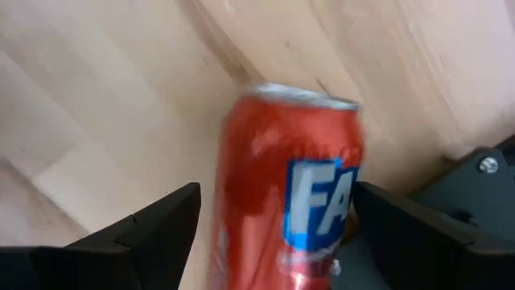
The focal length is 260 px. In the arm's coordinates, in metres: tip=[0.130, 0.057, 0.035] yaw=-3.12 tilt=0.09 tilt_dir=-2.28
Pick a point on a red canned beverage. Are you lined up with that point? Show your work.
Red canned beverage: pixel (290, 193)
Spot straight below the gripper: (282, 190)
Gap right in the image: about 0.002 m
Gap up in the image: about 0.002 m
Image right, in the arm's axes = (cos(yaw), sin(yaw)) = (cos(-3.12), sin(-3.12)) = (-1.000, -0.022)
Image up, in the arm's axes = (-sin(yaw), cos(yaw)) = (0.022, -1.000)
Move = gap right * image right + gap up * image up = 0.002 * (-1.000, -0.022) + 0.002 * (0.022, -1.000) = (-0.002, -0.002) m
New position = tip + move = (0.130, 0.057) + (-0.002, -0.002) = (0.128, 0.055) m
Length of the move = sqrt((-0.002)^2 + (-0.002)^2) = 0.003 m
Lined up (within 0.02 m)? 0.003 < 0.02, so yes
